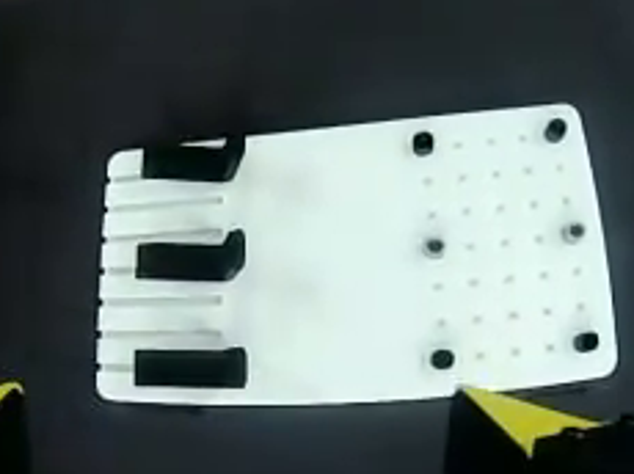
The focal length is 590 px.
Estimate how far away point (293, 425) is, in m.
0.299
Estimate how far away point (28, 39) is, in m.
0.444
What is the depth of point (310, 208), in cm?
33.2
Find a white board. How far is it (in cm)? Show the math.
Location: (340, 307)
Opposite edges: (333, 130), (360, 401)
Apparent size = √((360 - 333)² + (401 - 130)²) = 272 px
Actual size ≈ 15.6 cm
Distance from the camera = focal length × actual size / apparent size = 590 × 15.6 / 272 = 33.8 cm
